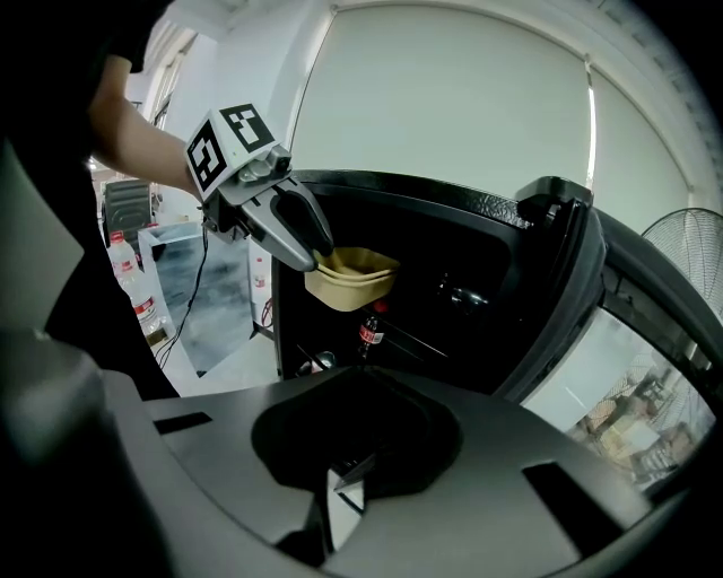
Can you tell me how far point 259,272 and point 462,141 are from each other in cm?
138.8

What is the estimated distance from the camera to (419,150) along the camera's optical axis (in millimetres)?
707

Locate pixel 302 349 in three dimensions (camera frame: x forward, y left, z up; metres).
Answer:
(0.409, 0.154, -0.166)

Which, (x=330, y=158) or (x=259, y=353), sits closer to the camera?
(x=330, y=158)

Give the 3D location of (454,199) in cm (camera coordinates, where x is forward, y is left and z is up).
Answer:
(12.7, -7.9, 7.4)

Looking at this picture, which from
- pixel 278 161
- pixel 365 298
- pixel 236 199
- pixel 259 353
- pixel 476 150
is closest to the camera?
pixel 236 199

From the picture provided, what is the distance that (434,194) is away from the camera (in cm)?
13.6

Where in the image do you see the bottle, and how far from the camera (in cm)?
(366, 331), 38.6 cm

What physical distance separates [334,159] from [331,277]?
0.967 meters

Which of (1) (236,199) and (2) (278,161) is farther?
(2) (278,161)

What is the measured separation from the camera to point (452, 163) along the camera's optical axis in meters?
0.666

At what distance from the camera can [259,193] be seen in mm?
153

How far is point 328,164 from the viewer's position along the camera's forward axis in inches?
34.45

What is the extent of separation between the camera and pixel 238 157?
10.9cm

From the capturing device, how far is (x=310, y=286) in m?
0.253

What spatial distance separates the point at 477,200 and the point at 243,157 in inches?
8.09

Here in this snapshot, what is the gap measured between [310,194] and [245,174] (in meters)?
0.087

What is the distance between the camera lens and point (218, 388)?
752 mm
